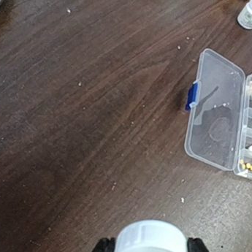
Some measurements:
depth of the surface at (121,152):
0.243m.
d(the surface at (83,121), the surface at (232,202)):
0.179m.
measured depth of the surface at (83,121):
0.250m.
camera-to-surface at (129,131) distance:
0.251m.
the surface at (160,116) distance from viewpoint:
0.260m.
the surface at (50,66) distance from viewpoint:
0.266m.
